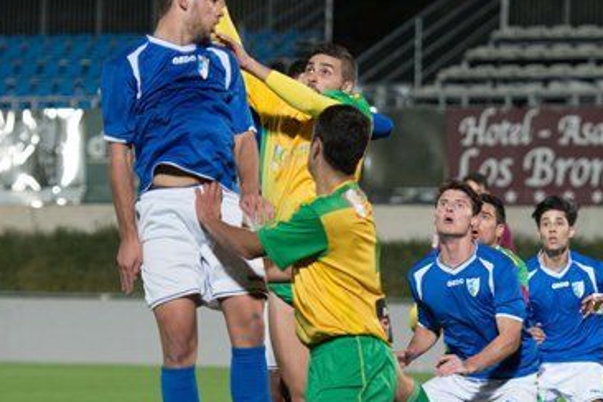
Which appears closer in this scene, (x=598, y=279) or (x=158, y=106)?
(x=158, y=106)

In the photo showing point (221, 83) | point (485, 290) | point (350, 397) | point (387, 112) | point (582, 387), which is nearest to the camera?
point (350, 397)

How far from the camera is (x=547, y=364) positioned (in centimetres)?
2424

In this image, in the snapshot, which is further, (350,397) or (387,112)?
(387,112)

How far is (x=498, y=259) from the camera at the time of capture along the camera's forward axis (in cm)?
2019

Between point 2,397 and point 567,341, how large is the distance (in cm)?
1854

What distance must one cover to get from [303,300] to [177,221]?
2.29 metres

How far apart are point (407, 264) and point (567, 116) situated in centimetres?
392

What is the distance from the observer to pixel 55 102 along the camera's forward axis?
68089 millimetres

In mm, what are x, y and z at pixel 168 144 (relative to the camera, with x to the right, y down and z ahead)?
(-588, -252, 16096)

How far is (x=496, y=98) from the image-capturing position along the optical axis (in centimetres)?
6646

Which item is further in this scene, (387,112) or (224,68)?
(387,112)

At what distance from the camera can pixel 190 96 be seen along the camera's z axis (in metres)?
16.1

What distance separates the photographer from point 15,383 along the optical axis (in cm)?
4706

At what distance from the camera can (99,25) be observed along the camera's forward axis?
79111 mm

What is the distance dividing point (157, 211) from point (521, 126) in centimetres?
4567

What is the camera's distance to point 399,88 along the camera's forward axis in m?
65.8

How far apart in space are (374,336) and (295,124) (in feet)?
14.3

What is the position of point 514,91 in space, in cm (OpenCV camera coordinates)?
(386, -198, 6563)

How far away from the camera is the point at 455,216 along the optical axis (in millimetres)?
19200

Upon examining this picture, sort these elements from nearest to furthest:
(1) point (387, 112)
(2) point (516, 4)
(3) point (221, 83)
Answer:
(3) point (221, 83), (1) point (387, 112), (2) point (516, 4)

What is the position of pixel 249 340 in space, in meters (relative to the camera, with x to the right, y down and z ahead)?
(-0.24, 0.64, 16.57)

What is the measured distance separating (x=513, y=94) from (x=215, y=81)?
5003 cm
